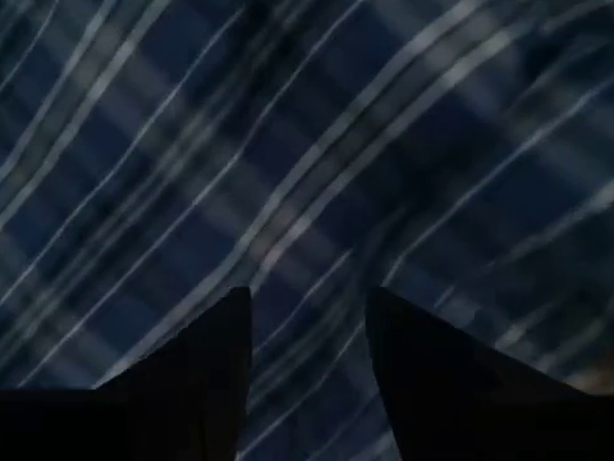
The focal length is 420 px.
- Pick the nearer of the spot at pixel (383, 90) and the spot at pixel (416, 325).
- In the depth comparison of the spot at pixel (383, 90) and the spot at pixel (416, 325), the closer one is the spot at pixel (416, 325).
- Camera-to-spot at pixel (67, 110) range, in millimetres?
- Along the camera's viewing axis, the spot at pixel (67, 110) is 185 millimeters out.
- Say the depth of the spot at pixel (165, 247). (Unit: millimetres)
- Relative to the camera, the spot at pixel (165, 247) sits at a depth of 194 millimeters.
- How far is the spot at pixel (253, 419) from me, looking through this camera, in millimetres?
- Looking through the camera, the spot at pixel (253, 419) is about 206 millimeters away.
